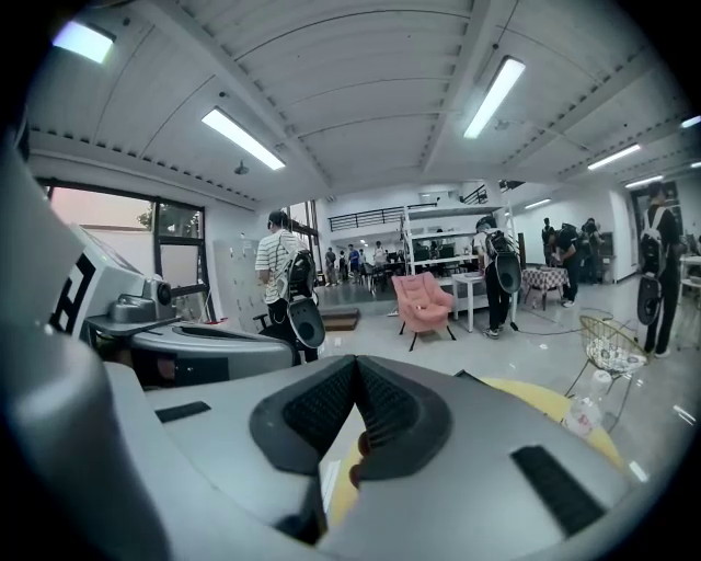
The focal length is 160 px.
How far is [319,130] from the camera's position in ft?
5.713

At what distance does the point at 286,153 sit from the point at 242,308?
2.662 meters

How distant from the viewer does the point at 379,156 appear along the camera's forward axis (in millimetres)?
2472

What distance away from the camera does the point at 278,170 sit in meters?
2.507

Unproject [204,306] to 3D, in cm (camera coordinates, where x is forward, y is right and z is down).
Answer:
(250.4, -288.6, 59.0)

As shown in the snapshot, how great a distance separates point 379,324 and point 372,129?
3016 mm

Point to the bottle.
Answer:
(588, 414)

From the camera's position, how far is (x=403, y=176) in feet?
9.766

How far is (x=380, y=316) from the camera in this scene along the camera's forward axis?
325.5 cm

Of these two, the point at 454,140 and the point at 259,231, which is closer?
the point at 454,140

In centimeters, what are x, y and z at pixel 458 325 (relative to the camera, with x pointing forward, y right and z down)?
(219.0, 154.8, 75.6)

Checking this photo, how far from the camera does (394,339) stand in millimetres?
2215

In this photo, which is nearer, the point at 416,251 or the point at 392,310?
the point at 416,251

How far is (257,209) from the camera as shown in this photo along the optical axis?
11.766 feet

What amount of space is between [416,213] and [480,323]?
200.8cm

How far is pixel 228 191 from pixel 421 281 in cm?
404.1

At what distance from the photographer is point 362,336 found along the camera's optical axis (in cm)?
244.5

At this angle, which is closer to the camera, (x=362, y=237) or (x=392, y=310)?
(x=392, y=310)
